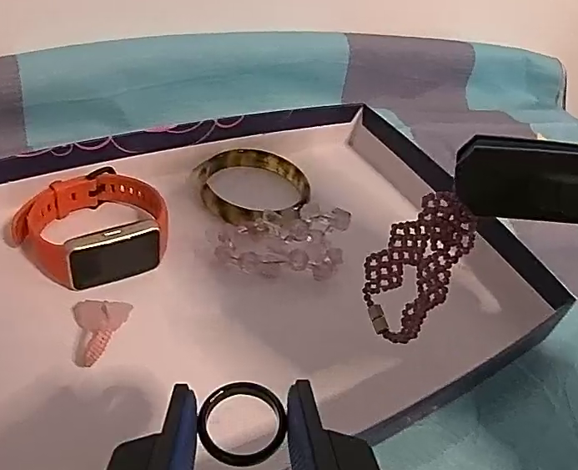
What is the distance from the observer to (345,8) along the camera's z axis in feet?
1.294

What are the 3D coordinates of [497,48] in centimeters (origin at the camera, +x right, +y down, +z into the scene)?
(23.4, -20.7, 51.1)

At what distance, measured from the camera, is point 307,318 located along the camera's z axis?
0.223 metres

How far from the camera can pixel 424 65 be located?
455mm

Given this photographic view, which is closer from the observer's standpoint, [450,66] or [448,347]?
[448,347]

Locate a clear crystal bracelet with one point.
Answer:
(280, 248)

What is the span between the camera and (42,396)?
0.544ft

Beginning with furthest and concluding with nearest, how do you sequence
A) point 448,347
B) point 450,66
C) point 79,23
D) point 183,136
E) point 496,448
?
point 450,66, point 79,23, point 183,136, point 448,347, point 496,448

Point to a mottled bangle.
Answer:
(253, 181)

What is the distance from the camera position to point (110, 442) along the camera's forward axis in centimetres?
16.0

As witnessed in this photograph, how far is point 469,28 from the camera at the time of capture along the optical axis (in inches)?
18.98

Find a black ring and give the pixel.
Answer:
(240, 436)

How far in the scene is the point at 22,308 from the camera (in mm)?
192

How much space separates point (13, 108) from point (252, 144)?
0.152 m

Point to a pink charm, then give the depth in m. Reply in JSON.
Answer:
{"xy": [101, 327], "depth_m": 0.192}

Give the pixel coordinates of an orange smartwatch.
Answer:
(92, 231)

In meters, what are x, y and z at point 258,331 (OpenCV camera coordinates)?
(-0.012, 0.040, 0.212)

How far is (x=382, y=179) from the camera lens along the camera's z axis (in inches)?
12.67

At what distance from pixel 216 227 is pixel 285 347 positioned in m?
0.076

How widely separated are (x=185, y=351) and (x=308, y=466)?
11.7cm

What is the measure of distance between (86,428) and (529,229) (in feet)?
0.953

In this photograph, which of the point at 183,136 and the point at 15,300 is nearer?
the point at 15,300
